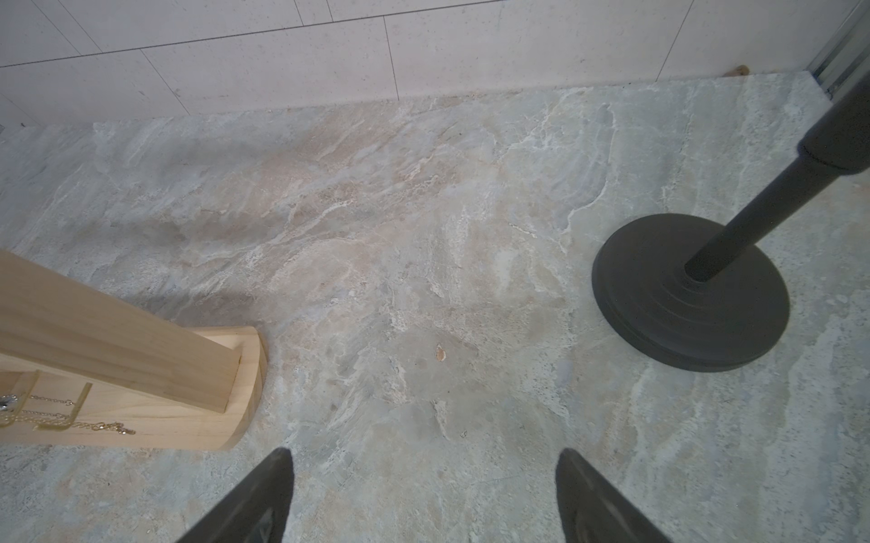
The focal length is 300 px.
the jewelry display stand near column 110, row 378 distance along gripper axis = 2.1 in
the jewelry display stand near column 110, row 378 offset from gripper (L/R) = 6.2 in left
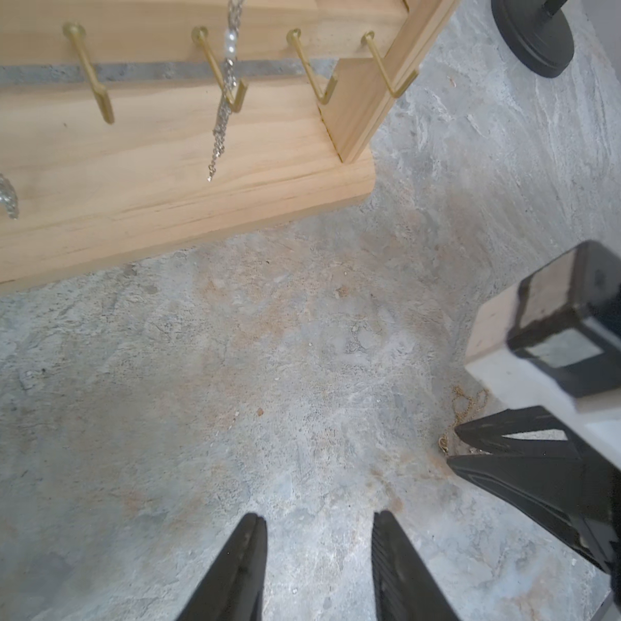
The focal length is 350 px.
the jewelry display stand near column 104, row 171 distance along gripper axis = 4.8 in
the jewelry display stand near column 104, row 171 offset from gripper (L/R) = 4.1 in left
